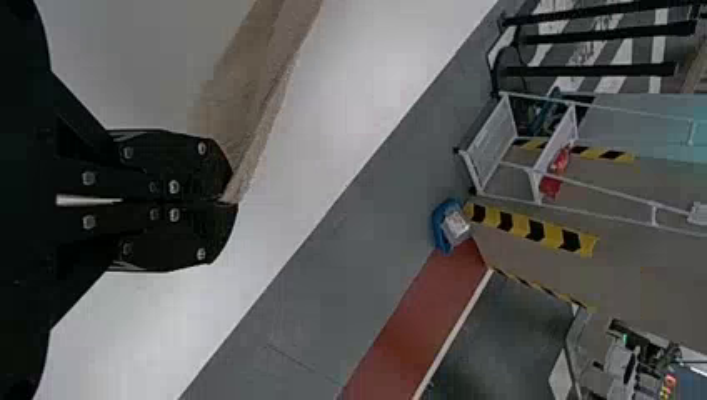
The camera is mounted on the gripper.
Operator: quick check: point (569, 74) or point (315, 355) closer to cam?
Robot: point (315, 355)
Operator: Does the camera see point (497, 270) at a greater distance than point (579, 70)? Yes or no?
Robot: yes
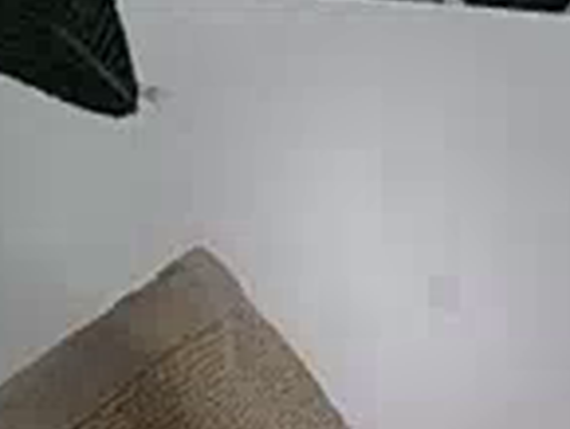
Operator: quick check: point (25, 407) or point (288, 167) closer to cam?
Robot: point (25, 407)
Operator: Does the camera see point (312, 301) at a greater distance than point (273, 49)? Yes or no?
Robot: no
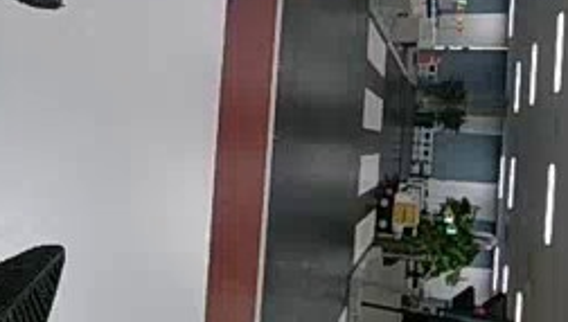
Operator: quick check: point (161, 179) or point (219, 293) closer to cam?
Robot: point (161, 179)
Operator: Does the camera see point (262, 120) at a greater distance than point (445, 129)? Yes or no?
Robot: no
